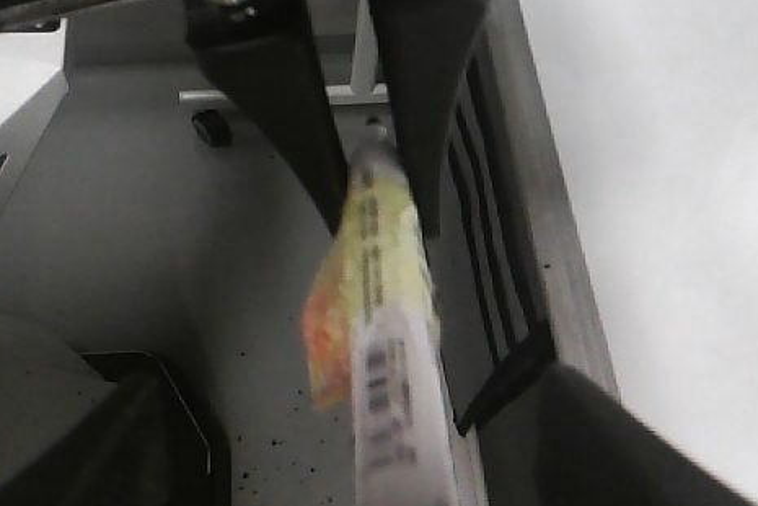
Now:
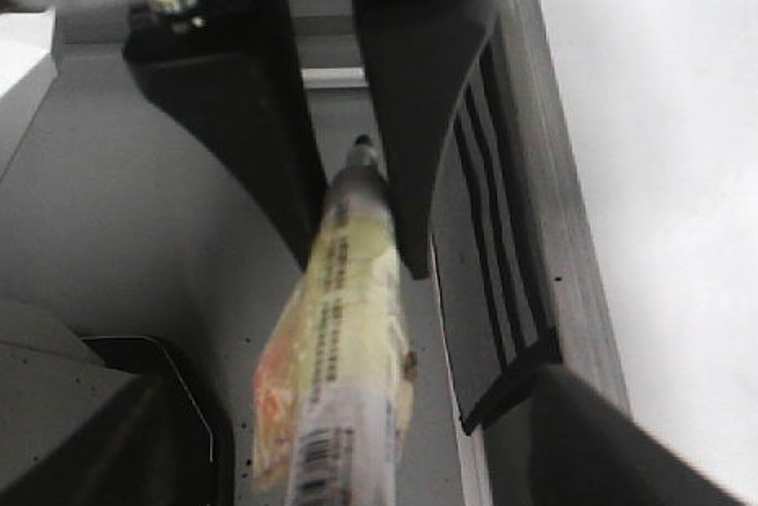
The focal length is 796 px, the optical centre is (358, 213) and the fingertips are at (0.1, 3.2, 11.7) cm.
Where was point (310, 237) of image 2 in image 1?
[340, 200]
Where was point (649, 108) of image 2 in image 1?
[624, 104]
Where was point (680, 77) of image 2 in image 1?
[651, 75]
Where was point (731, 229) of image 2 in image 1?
[702, 212]
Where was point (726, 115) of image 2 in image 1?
[694, 108]
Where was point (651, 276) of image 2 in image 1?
[631, 260]
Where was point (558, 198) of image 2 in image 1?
[544, 189]
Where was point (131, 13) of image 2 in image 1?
[186, 10]
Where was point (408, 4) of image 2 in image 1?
out of view
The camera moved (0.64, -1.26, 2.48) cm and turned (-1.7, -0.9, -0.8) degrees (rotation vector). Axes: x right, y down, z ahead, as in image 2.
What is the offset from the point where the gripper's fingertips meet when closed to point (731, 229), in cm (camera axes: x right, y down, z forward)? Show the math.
Same point in image 1: (702, 212)
Lens distortion: small
With the camera's turn undone = (702, 212) rotated by (1.7, 0.9, 0.8) degrees = (717, 193)
Shift in y = 193 - 229 = -36 px
Pixels from centre = 193 - 213 = -20 px
Depth = (focal length * move down - pixels from centre * move ahead) / shift = (796 * (-1.26) - (-20) * 2.48) / (-36) = (-1002.96 - (-49.6)) / (-36) = -953.36 / (-36) = 26.5 cm
Right of the camera ~ 12.2 cm
Down from the camera ~ 0.5 cm
From the fingertips = (right, down, depth) - fingertips = (12.2, 0.5, 26.5) - (0.1, 3.2, 11.7) = (12.1, -2.7, 14.8) cm
Would closing now pinch that exact spot? no
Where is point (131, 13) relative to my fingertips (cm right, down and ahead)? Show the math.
Same point in image 1: (186, 10)
Lens distortion: small
With the camera's turn undone = (186, 10) rotated by (1.7, 0.9, 0.8) degrees = (201, -17)
Shift in x = 201 - 131 = 70 px
Pixels from centre = 201 - 358 = -157 px
Depth = (focal length * move right - pixels from centre * move ahead) / shift = (796 * 0.64 - (-157) * 2.48) / 70 = (509.44 - (-389.36)) / 70 = 898.8 / 70 = 12.8 cm
Right of the camera = (x - centre x) * depth / focal length = (131 - 358) * 12.8 / 796 = -3.7 cm
Down from the camera = (y - centre y) * depth / focal length = (13 - 213) * 12.8 / 796 = -3.2 cm
From the fingertips = (right, down, depth) - fingertips = (-3.7, -3.2, 12.8) - (0.1, 3.2, 11.7) = (-3.8, -6.4, 1.1) cm
Would closing now pinch that exact spot? no
